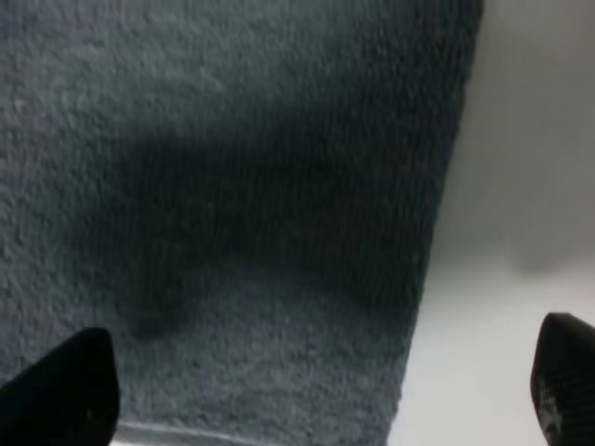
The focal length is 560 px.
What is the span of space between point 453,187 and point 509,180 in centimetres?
1.2

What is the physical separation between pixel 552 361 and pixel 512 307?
31mm

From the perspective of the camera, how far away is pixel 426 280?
128 mm

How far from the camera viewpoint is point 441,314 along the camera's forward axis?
0.13 meters

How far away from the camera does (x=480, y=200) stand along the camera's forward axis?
12.5cm

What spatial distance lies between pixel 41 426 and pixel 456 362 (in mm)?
90

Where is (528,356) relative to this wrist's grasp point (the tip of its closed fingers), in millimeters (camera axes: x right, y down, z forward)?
(37, -7, -22)

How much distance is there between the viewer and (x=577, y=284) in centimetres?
12.9

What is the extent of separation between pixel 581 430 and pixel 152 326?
0.291ft

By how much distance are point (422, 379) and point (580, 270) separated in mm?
44

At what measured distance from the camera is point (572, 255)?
12.8cm

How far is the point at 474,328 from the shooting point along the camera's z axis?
5.18 inches

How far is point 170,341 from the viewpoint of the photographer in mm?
131

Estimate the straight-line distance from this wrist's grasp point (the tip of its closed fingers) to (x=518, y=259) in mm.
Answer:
51

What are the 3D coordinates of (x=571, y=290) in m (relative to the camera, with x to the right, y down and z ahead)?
(0.061, 0.015, 0.129)

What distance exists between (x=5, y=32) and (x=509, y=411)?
0.12 m

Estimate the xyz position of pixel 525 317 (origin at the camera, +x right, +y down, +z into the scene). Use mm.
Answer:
(52, 21, 131)

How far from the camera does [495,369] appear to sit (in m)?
0.11

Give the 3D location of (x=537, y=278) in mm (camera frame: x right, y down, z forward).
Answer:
(54, 12, 129)

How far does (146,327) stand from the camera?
13.0 centimetres
